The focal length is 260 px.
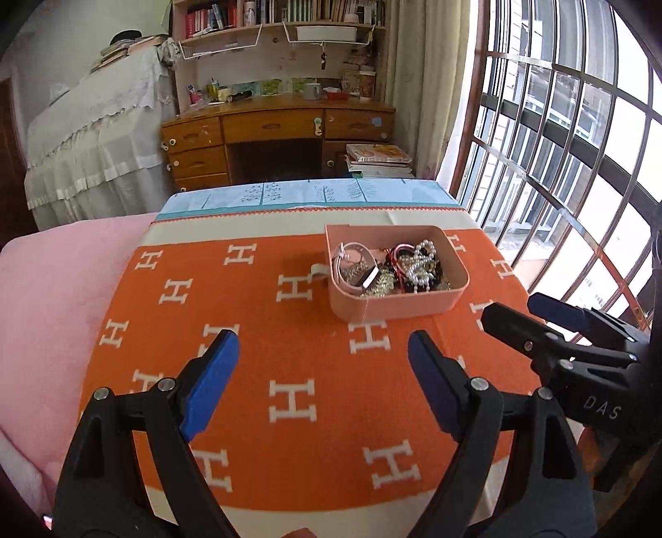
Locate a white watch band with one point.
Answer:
(352, 257)

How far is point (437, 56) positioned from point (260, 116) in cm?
81.1

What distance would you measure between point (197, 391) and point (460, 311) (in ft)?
1.042

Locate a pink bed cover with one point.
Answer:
[54,298]

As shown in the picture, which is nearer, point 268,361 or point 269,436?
point 269,436

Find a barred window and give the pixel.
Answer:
[579, 166]

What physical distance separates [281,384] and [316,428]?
57mm

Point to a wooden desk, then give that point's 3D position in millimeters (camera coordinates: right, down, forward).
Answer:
(273, 133), at (-240, -604, 1093)

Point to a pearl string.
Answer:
(422, 265)

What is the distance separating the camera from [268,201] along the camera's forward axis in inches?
19.05

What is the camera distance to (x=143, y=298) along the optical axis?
0.981ft

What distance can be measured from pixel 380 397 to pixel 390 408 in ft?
0.052

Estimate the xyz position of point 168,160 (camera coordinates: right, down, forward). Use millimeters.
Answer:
(-888, -564, 1176)

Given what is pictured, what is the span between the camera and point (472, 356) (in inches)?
9.72

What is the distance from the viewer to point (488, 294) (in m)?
0.315

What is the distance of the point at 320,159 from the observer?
141.0 cm

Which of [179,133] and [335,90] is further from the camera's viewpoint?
[335,90]

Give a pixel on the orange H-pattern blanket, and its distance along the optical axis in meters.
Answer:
[290, 373], 0.241 meters

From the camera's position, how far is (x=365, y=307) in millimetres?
264

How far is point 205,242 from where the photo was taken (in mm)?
390

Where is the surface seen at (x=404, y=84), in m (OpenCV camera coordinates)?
(0.387, -0.845, 0.972)

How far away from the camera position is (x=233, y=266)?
350 mm

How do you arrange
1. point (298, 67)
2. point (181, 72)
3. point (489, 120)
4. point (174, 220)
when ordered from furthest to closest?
1. point (298, 67)
2. point (181, 72)
3. point (489, 120)
4. point (174, 220)
